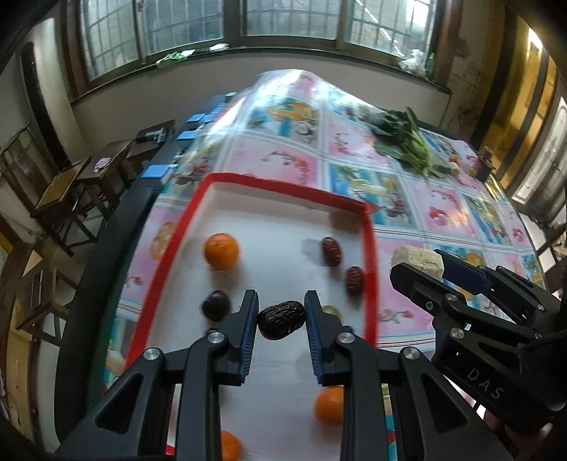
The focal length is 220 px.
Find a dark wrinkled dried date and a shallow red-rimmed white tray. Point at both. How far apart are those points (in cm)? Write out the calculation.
Dark wrinkled dried date: pixel (281, 320), depth ≈ 10.8 cm
Shallow red-rimmed white tray: pixel (369, 255), depth ≈ 22.1 cm
Difference in the image plane ≈ 9.8 cm
Depth difference = 22.1 - 10.8 = 11.3 cm
Straight-line distance = sqrt(difference in the image plane^2 + depth difference^2) = sqrt(9.8^2 + 11.3^2) = 15.0 cm
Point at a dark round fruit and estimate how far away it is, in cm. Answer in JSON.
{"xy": [216, 304], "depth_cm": 17.7}
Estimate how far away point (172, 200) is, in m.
0.26
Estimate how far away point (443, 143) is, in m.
0.47
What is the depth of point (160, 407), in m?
0.05
